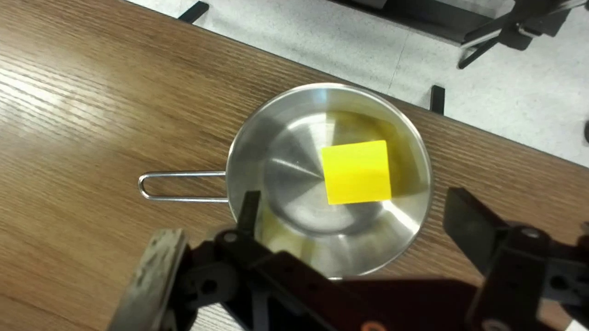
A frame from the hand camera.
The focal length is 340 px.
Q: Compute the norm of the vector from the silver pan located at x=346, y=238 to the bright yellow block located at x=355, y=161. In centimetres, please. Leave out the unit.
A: 6.8
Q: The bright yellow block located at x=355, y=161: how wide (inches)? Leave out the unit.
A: 1.6
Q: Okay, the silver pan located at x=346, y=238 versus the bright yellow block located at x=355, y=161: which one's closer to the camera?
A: bright yellow block
